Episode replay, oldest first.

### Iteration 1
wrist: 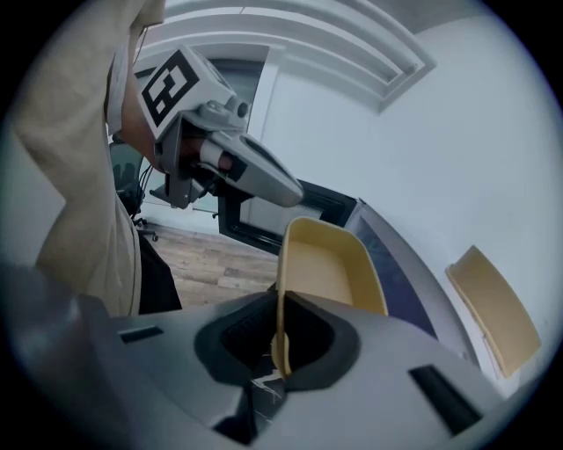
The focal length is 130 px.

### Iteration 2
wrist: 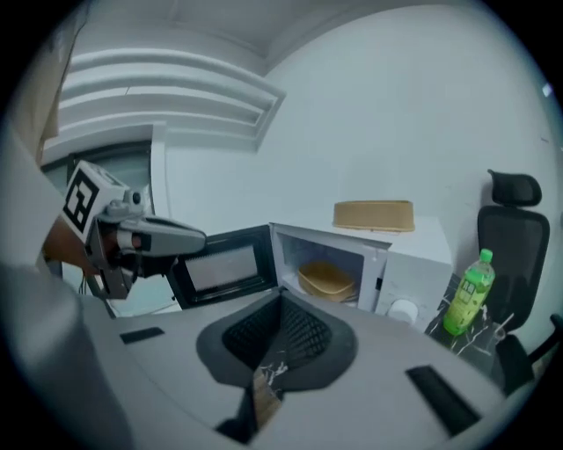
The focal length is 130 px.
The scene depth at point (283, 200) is 124.1 centimetres.
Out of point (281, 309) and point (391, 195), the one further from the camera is point (391, 195).
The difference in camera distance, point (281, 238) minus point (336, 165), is -37.2 centimetres.
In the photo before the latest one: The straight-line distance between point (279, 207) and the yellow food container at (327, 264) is 20.5 centimetres.
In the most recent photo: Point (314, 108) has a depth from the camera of 80.0 centimetres.
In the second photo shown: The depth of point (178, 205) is 90.6 centimetres.
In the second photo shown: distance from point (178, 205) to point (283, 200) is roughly 92.2 centimetres
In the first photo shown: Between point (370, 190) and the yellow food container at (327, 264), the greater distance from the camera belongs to point (370, 190).
